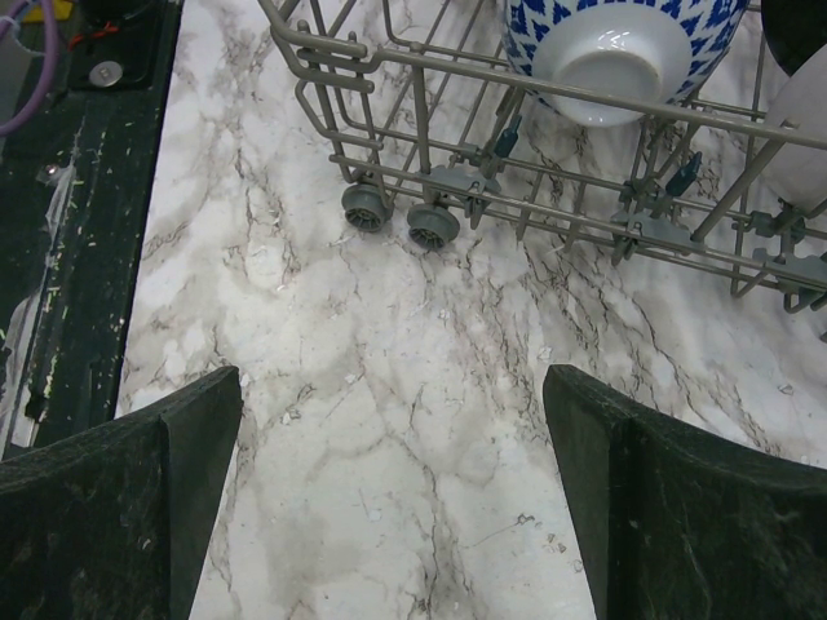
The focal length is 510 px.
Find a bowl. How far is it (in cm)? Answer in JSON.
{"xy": [648, 51], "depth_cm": 20.8}
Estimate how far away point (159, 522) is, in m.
0.10
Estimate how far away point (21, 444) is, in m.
0.32
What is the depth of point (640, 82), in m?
0.21
